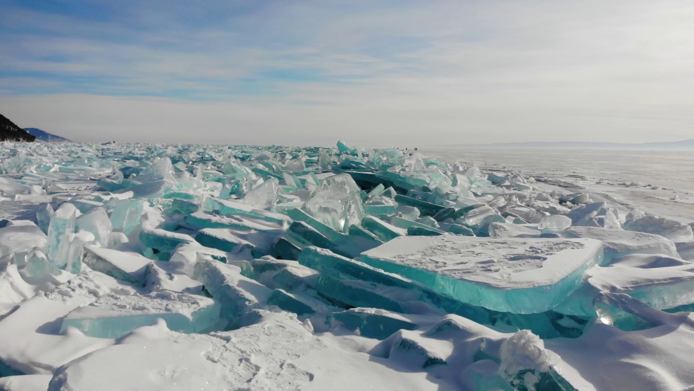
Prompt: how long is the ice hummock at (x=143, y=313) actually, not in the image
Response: 144 centimeters

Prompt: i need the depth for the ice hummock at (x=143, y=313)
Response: 479 centimeters

